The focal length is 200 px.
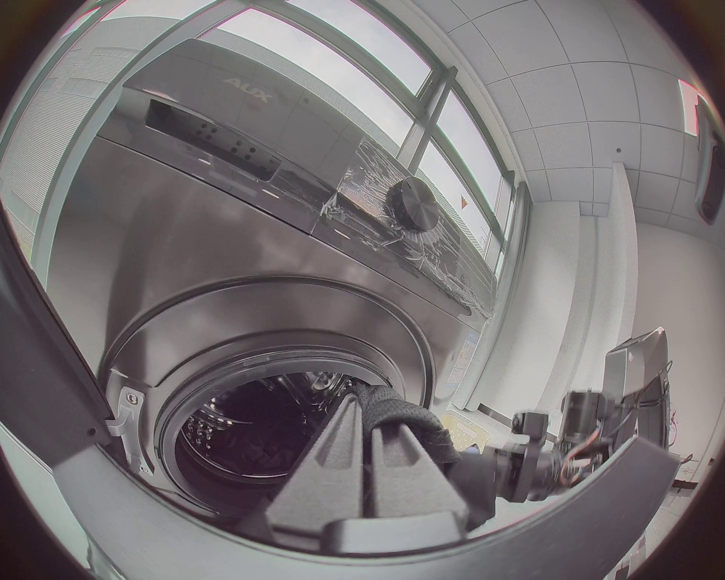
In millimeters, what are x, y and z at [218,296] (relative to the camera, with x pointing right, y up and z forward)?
(-106, -6, 125)

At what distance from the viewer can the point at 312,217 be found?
0.144 meters

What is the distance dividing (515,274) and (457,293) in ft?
7.521

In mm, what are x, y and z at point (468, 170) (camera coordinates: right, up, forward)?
(915, 1021, 1397)

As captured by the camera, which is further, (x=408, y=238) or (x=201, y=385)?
(x=408, y=238)

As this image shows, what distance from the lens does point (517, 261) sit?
6.206ft

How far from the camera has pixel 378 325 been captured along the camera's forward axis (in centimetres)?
21.2

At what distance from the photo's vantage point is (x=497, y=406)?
1.641m

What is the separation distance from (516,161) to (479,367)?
2.393 meters

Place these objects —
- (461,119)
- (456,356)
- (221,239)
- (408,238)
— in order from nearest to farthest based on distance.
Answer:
(221,239), (408,238), (456,356), (461,119)

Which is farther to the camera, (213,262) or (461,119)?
(461,119)

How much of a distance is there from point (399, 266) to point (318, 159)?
12.4 cm

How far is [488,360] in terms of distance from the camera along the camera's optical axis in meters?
1.843

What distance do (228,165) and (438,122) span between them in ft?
5.650

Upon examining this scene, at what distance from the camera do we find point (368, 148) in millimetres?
161

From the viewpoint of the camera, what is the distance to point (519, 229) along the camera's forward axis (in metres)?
1.856

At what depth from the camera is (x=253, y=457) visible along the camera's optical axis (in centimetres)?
28.6

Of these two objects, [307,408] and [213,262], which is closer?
[213,262]

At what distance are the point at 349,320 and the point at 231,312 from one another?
0.108 m

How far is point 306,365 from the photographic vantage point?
0.557ft

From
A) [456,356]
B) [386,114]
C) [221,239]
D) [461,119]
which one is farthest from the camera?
[461,119]

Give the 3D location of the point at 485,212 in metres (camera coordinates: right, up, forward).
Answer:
(1.237, 0.768, 1.695)

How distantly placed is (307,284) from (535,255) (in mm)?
2705
